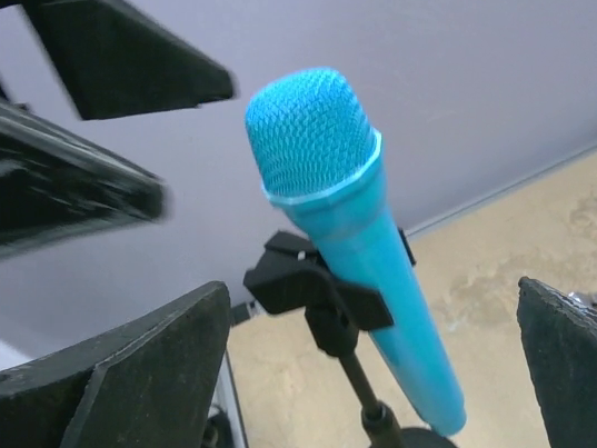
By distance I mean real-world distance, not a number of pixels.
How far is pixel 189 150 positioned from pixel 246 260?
0.178m

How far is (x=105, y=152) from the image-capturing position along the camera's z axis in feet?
0.467

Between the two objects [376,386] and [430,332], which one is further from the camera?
[376,386]

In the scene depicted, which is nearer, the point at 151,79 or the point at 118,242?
the point at 151,79

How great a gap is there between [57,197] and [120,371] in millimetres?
68

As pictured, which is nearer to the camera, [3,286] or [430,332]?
[430,332]

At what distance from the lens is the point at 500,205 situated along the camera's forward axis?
0.645m

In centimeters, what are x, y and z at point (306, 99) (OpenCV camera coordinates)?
(0.3, -4.1, 16.2)

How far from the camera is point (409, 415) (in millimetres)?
473

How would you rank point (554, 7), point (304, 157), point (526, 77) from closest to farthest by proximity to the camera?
point (304, 157) < point (554, 7) < point (526, 77)

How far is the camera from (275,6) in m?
0.521

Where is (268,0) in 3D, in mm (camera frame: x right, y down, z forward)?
(-29, -233, 517)

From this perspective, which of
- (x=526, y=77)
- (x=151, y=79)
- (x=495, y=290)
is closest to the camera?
(x=151, y=79)

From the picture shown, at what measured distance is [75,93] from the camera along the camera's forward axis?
0.229 meters

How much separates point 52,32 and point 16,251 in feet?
0.365

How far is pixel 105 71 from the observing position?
22.3 centimetres

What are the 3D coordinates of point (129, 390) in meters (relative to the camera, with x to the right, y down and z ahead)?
(-0.031, 0.031, 0.095)

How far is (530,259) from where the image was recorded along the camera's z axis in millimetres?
557

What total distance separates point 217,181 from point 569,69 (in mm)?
517

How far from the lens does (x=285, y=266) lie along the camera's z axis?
239 mm

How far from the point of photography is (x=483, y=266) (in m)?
0.577

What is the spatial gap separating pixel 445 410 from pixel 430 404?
0.042 feet

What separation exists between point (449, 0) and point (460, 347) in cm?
40.5
